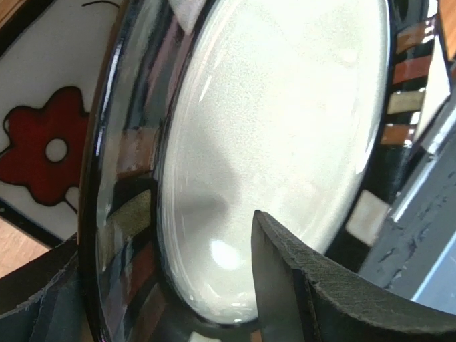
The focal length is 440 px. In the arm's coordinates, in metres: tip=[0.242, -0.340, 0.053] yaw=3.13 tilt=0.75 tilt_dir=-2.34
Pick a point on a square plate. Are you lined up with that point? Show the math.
Square plate: pixel (25, 123)
Spot straight below the gripper: (186, 222)
Error right in the picture ≈ -0.043 m
Error up in the picture ≈ 0.034 m
Picture right, in the arm's axes = (cos(yaw), sin(yaw)) = (cos(3.13), sin(3.13)) = (-1.000, 0.012)
Picture up, in the arm's axes = (-sin(yaw), cos(yaw)) = (-0.012, -1.000)
Move = error right × picture right + error up × picture up = -0.043 × (-1.000, 0.012) + 0.034 × (-0.012, -1.000) = (0.043, -0.035) m
New position = tip + move = (0.242, -0.340) + (0.043, -0.035) = (0.285, -0.375) m
Length of the move = √(0.043² + (-0.035)²) = 0.055 m
Lined up (within 0.02 m)? 0.055 ≥ 0.02, so no
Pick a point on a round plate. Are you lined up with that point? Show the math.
Round plate: pixel (277, 93)
Spot straight below the gripper: (186, 222)
Error right in the picture ≈ 0.044 m
Error up in the picture ≈ 0.040 m
Picture right, in the arm's axes = (cos(yaw), sin(yaw)) = (cos(3.13), sin(3.13)) = (-1.000, 0.012)
Picture up, in the arm's axes = (-sin(yaw), cos(yaw)) = (-0.012, -1.000)
Move = error right × picture right + error up × picture up = 0.044 × (-1.000, 0.012) + 0.040 × (-0.012, -1.000) = (-0.044, -0.039) m
New position = tip + move = (0.242, -0.340) + (-0.044, -0.039) = (0.198, -0.379) m
Length of the move = √((-0.044)² + (-0.039)²) = 0.059 m
Lined up (within 0.02 m)? 0.059 ≥ 0.02, so no
